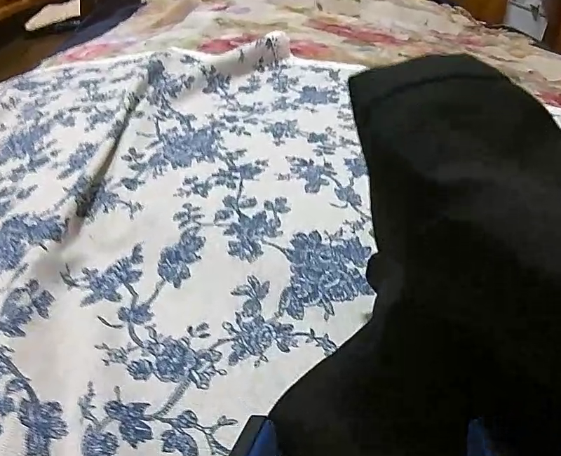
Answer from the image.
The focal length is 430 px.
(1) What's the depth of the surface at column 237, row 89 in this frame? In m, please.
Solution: Looks like 0.43 metres.
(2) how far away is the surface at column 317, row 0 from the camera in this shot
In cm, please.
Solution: I'd estimate 118 centimetres.
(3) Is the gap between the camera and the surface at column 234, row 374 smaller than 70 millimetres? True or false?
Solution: false
